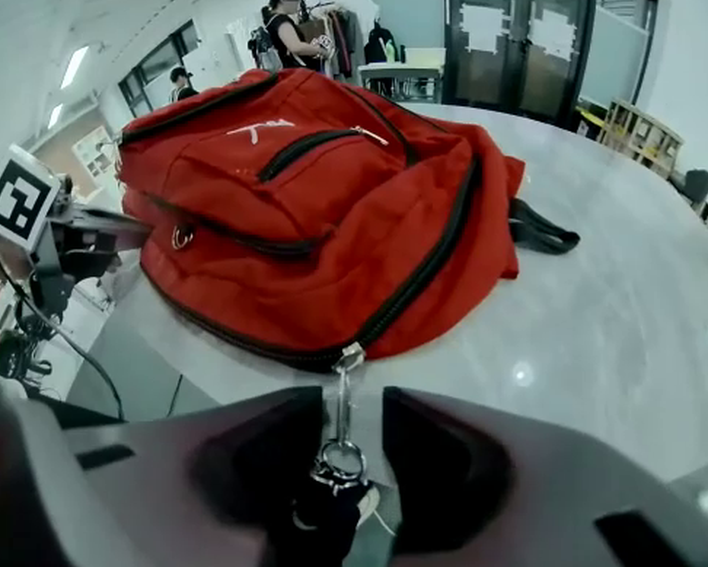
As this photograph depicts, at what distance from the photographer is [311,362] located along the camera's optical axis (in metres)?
0.119

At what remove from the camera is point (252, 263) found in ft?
0.455

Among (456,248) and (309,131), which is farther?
(309,131)

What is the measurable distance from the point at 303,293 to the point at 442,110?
0.553 m

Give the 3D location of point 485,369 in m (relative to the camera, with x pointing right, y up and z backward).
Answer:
(0.075, -0.049, -0.111)

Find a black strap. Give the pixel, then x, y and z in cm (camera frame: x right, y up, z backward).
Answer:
[539, 229], at (16.5, 4.7, -16.0)

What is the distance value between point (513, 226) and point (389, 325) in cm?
14.1

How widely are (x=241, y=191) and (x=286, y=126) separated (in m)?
0.082

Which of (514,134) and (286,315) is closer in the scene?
(286,315)

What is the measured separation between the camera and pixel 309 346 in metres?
0.118

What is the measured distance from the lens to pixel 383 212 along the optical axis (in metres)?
0.136

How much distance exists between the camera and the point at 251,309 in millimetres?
128

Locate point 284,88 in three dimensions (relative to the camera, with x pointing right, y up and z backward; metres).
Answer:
(-0.078, 0.224, -0.195)

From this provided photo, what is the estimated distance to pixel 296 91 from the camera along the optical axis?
0.197 meters

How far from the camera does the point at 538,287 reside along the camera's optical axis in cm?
13.4

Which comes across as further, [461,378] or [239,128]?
[239,128]

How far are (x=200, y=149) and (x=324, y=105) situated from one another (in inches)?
5.51

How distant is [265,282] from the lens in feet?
0.426
